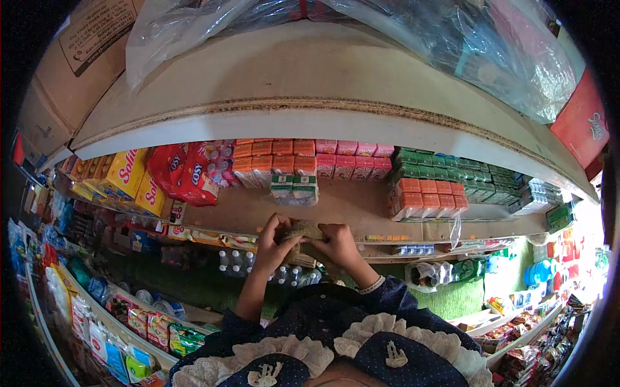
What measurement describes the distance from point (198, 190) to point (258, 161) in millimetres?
198

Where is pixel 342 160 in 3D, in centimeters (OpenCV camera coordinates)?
(7.5, -9.7, 49.4)

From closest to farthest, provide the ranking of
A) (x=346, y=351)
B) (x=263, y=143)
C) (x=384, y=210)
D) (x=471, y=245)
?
(x=346, y=351) → (x=263, y=143) → (x=384, y=210) → (x=471, y=245)

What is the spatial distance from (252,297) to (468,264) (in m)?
1.640

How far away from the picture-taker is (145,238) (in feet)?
3.725

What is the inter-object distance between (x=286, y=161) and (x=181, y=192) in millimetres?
310

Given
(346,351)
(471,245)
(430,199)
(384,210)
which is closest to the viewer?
(346,351)

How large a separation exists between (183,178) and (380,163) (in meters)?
0.534

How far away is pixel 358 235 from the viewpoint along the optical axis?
20.45 inches

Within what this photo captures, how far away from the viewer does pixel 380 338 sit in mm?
209

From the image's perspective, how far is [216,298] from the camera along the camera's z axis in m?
1.344

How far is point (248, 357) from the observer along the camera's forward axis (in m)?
0.180

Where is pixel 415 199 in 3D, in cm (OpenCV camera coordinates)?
(24.1, 0.1, 42.0)

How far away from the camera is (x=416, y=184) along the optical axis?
0.434 m

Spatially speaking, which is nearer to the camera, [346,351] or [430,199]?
[346,351]

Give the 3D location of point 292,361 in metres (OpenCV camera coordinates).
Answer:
(-0.023, 0.190, 0.175)

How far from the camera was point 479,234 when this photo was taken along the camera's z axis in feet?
1.642

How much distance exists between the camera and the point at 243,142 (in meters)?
0.480

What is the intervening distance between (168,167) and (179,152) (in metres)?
0.077

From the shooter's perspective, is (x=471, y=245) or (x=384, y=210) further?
(x=471, y=245)

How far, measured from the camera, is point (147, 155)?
434 millimetres

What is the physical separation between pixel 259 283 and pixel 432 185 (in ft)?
1.498

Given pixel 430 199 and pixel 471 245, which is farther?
pixel 471 245
